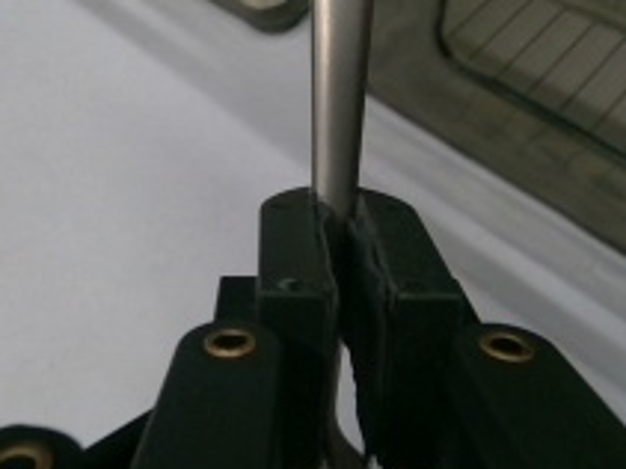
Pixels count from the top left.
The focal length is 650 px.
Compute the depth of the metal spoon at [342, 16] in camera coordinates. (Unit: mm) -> 85mm
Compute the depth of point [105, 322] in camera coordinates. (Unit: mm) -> 162mm
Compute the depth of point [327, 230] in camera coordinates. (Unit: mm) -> 97mm
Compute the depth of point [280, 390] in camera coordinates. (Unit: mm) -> 65mm
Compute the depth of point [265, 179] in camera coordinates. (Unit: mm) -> 181mm
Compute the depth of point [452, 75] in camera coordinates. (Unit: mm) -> 159mm
